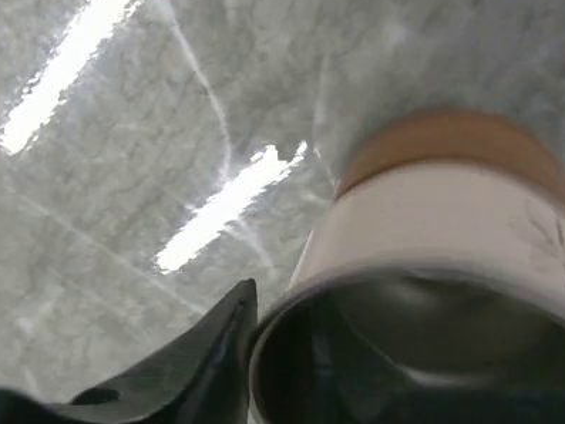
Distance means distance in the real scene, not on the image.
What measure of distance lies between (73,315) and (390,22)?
0.163 metres

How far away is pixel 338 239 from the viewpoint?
12.3 cm

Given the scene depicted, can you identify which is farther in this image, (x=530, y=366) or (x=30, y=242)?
(x=30, y=242)

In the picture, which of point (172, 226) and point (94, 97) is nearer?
point (94, 97)

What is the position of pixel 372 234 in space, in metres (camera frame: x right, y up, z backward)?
(0.019, -0.005, -0.116)

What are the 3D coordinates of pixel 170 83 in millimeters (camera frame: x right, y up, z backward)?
(-34, 39, -170)

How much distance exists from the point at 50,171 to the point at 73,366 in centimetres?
9.4

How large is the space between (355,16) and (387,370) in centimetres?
10.3

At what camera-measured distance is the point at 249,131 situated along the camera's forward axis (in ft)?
0.576

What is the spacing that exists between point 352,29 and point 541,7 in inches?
2.00

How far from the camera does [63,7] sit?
0.532ft

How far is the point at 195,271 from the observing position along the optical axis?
20.6cm

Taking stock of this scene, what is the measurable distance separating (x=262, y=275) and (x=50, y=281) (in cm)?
8.3

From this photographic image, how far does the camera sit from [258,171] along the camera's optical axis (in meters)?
0.182

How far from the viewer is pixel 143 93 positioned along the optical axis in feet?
0.566

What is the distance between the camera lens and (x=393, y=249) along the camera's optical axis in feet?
0.355

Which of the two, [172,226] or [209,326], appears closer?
[209,326]

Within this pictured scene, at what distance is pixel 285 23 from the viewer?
6.21 inches

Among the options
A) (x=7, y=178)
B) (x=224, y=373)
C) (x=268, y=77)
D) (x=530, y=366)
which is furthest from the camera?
(x=7, y=178)

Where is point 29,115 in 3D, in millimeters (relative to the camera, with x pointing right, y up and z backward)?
(-81, 31, -181)

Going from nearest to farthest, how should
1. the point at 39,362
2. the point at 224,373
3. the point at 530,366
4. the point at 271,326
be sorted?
the point at 224,373
the point at 271,326
the point at 530,366
the point at 39,362

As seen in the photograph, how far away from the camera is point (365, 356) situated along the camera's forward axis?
0.308 feet

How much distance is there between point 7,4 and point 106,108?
0.039 meters
